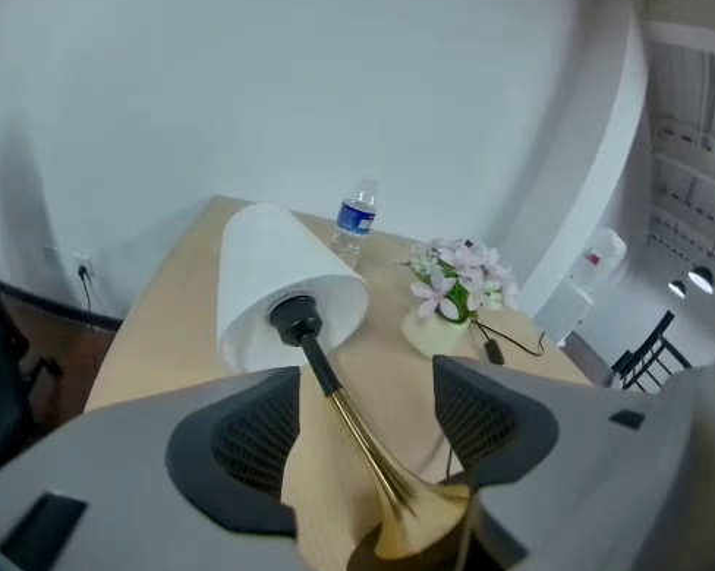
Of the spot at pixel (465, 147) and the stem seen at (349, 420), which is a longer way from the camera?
the spot at pixel (465, 147)
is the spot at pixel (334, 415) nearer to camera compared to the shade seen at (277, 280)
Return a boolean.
false
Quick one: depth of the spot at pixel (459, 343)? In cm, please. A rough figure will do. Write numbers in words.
forty-three centimetres
